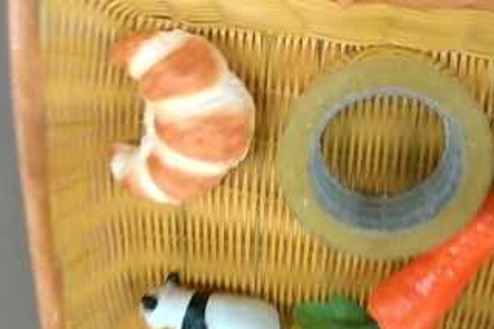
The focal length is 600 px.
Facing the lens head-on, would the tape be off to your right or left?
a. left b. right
a.
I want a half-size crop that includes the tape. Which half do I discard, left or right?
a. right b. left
b.
